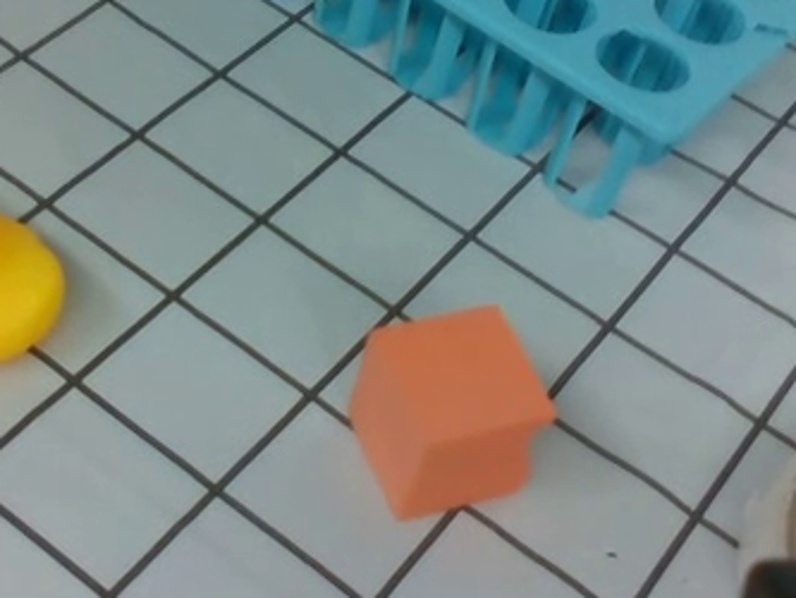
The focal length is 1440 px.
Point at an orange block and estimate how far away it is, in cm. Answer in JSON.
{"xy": [448, 407], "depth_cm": 34.0}
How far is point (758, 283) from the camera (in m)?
0.43
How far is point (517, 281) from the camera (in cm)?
42.1
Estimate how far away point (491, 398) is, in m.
0.34
